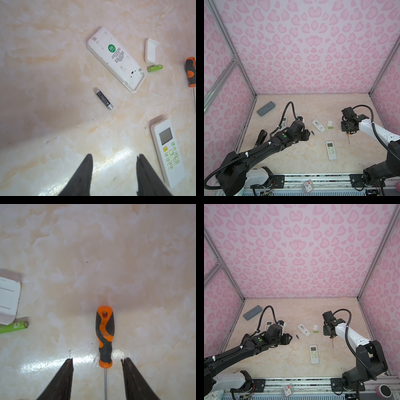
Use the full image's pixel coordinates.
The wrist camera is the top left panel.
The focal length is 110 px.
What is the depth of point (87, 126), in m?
0.190
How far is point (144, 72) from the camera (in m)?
0.242
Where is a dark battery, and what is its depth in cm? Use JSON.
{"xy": [104, 99], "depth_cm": 19.9}
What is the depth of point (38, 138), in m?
0.160
